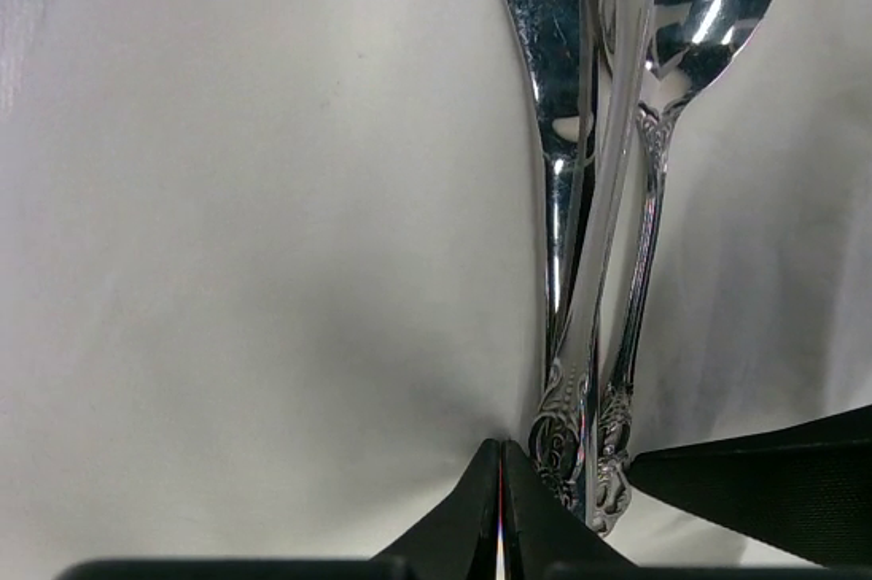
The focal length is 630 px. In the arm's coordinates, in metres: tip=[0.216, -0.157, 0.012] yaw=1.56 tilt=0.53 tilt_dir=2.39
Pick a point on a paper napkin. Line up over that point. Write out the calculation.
Paper napkin: at (239, 282)
Where the gripper would land: (491, 448)
Error right in the image ≈ -0.049 m
Error up in the image ≈ 0.049 m
Image right, in the arm's axes = (cos(yaw), sin(yaw)) = (cos(1.56), sin(1.56)) = (0.011, 1.000)
Image up, in the arm's axes = (-sin(yaw), cos(yaw)) = (-1.000, 0.011)
Move = error right × image right + error up × image up = -0.049 × (0.011, 1.000) + 0.049 × (-1.000, 0.011) = (-0.050, -0.048) m
New position = tip + move = (0.216, -0.157) + (-0.050, -0.048) = (0.166, -0.205) m
Length of the move = √((-0.050)² + (-0.048)²) = 0.069 m
Lined up to begin with (within 0.02 m)? 0.069 ≥ 0.02, so no
